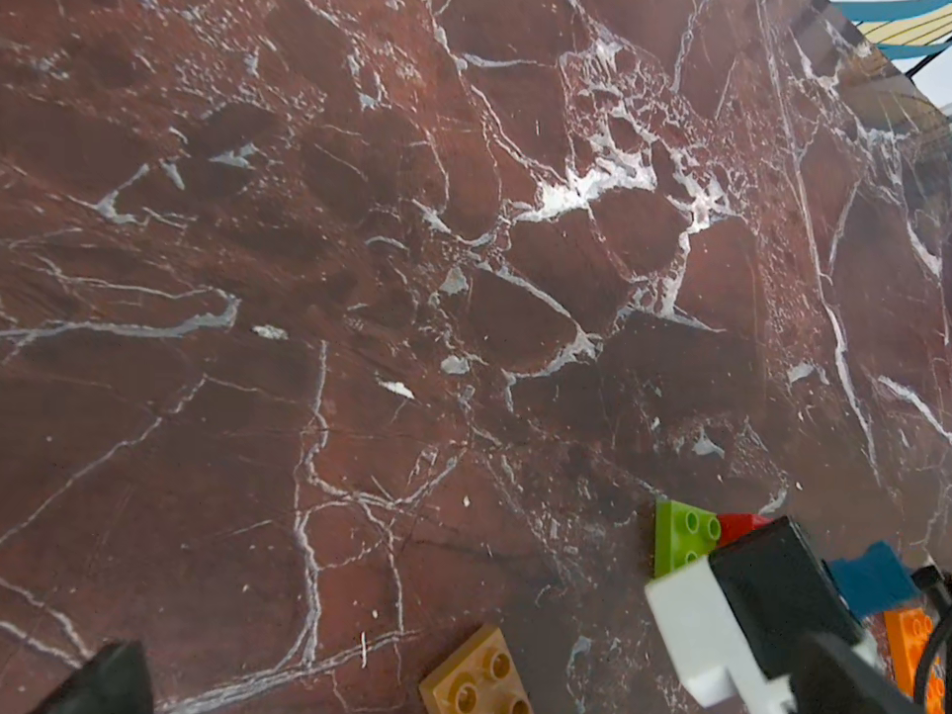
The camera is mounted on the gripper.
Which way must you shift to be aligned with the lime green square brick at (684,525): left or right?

Right.

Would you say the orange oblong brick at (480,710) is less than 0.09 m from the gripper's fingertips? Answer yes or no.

No.

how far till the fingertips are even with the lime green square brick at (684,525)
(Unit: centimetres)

Around 16 cm.

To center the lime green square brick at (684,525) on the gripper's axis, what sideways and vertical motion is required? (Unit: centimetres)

10 cm to the right; 13 cm down.

